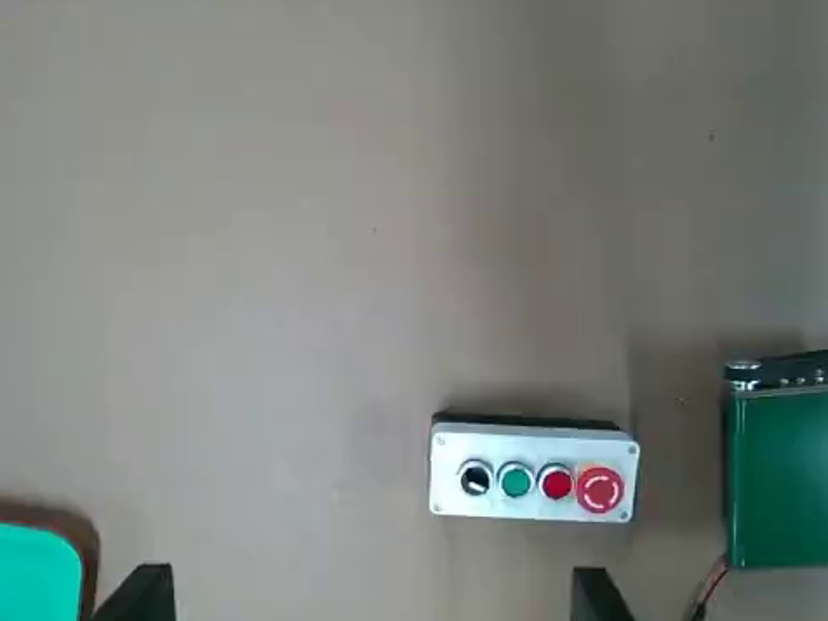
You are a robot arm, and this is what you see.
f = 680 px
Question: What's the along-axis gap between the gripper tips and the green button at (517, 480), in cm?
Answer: 38.3 cm from the fingertips.

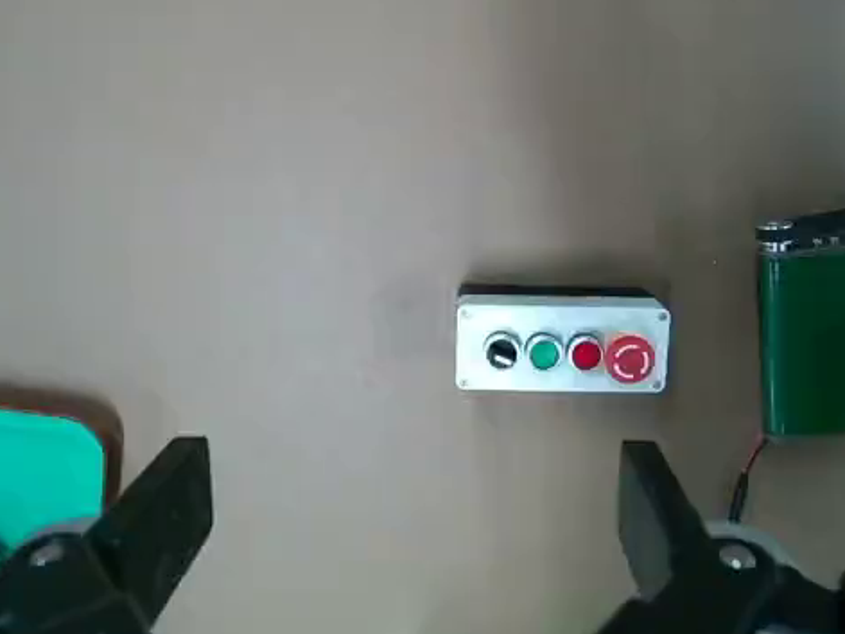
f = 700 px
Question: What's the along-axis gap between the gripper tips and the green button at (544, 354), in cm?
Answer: 38.3 cm from the fingertips.

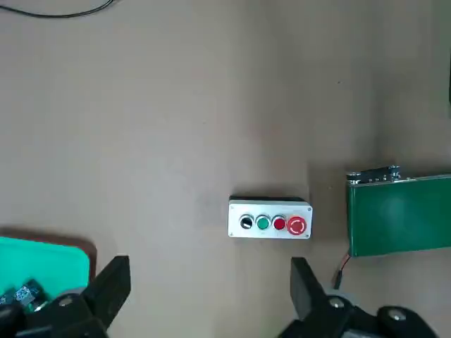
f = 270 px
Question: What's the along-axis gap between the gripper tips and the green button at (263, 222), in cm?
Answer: 38.5 cm from the fingertips.

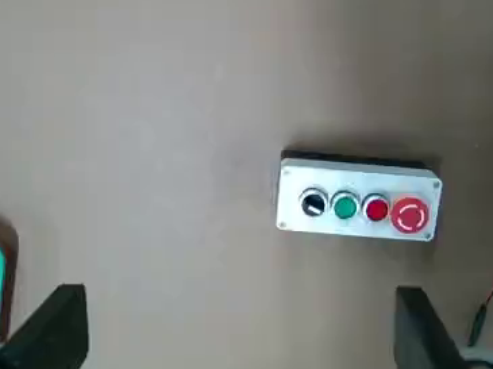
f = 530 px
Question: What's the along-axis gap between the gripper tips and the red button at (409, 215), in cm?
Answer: 37.4 cm from the fingertips.

